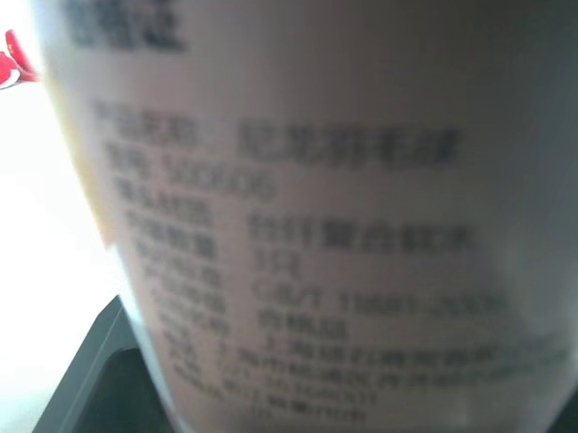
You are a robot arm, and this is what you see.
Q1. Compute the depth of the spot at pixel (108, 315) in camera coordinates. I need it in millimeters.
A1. 68

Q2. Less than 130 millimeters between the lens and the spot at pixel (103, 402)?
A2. Yes.

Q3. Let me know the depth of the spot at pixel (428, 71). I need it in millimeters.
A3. 32

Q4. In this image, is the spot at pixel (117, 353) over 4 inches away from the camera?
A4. No.

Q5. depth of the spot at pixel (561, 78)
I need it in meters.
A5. 0.032

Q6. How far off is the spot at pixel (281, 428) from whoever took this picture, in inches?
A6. 2.4

